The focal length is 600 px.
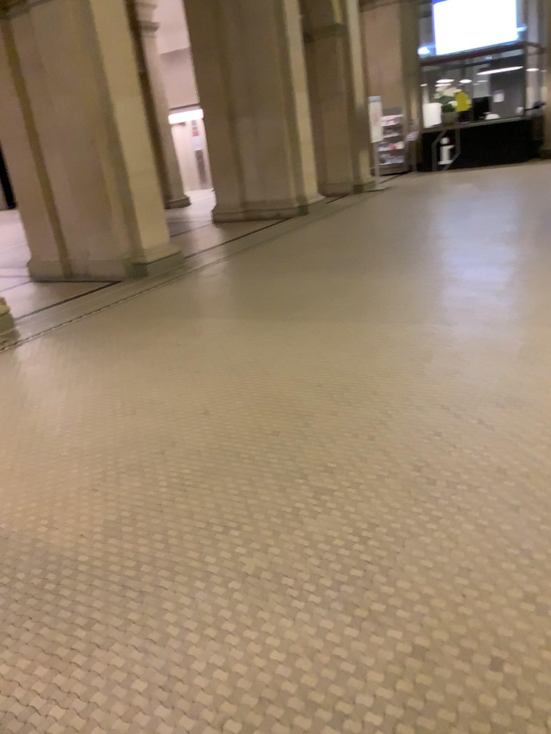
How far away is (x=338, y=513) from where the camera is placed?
229cm

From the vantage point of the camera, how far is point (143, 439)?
3.11 metres

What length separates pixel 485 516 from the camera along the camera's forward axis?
2148 mm

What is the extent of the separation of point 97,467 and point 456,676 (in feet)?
6.21

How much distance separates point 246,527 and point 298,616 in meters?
0.51

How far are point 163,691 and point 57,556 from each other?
833mm

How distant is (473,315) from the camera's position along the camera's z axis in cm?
421

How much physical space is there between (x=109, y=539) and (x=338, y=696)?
3.70 ft

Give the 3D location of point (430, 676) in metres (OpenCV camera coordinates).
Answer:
(0.40, 0.82, 1.57)

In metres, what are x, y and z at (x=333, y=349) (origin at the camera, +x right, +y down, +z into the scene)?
(0.38, -0.06, 3.95)

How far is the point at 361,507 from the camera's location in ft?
7.55

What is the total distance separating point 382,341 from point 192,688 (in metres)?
2.72

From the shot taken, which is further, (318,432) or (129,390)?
(129,390)

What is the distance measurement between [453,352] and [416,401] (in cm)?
69

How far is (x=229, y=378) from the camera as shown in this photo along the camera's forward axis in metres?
3.72

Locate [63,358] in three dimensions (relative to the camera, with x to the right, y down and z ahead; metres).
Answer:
(-1.60, 0.00, 4.57)

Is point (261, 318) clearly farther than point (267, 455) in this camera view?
Yes

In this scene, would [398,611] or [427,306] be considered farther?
[427,306]

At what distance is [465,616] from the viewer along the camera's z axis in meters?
1.73

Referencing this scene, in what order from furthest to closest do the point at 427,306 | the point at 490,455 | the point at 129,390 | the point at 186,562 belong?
1. the point at 427,306
2. the point at 129,390
3. the point at 490,455
4. the point at 186,562

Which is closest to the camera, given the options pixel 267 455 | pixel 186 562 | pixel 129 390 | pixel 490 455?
pixel 186 562

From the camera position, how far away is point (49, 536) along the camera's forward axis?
2402mm

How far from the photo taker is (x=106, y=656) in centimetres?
177
